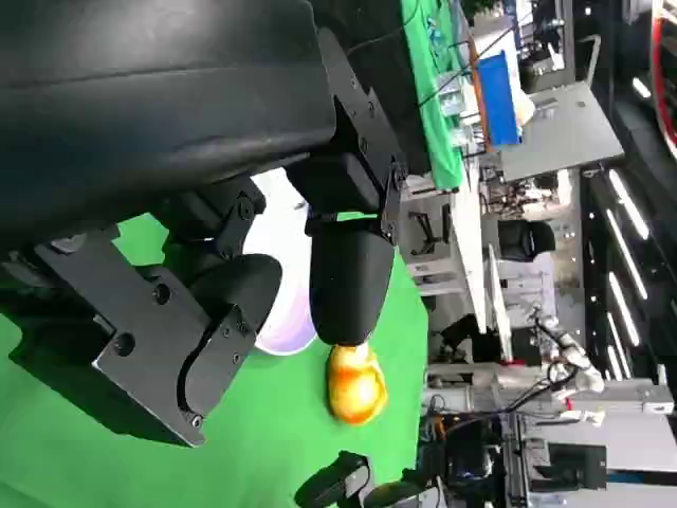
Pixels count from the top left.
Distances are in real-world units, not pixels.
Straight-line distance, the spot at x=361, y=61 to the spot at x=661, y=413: 2560 millimetres.
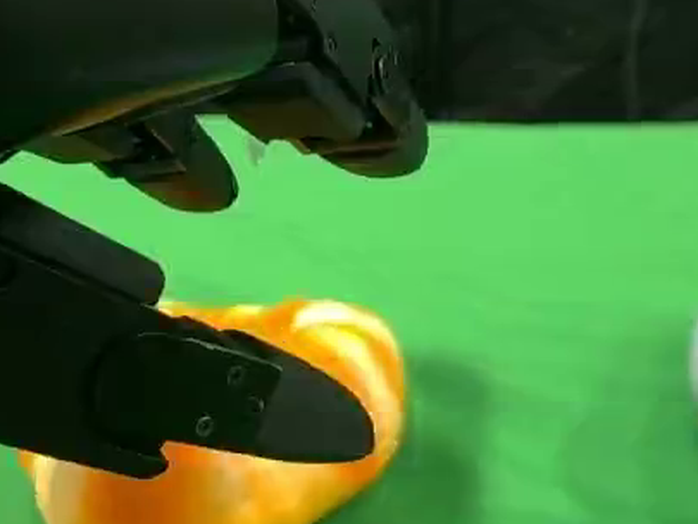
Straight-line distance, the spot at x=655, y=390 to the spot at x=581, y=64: 717 millimetres.
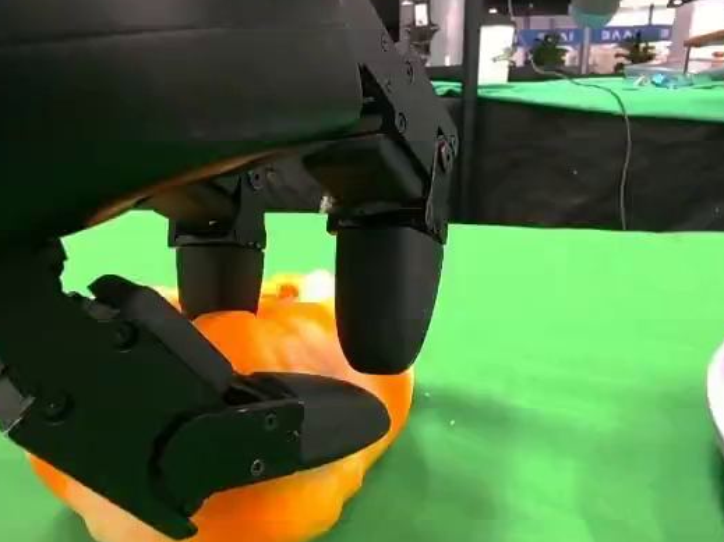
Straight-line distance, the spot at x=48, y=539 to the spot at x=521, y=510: 127 millimetres.
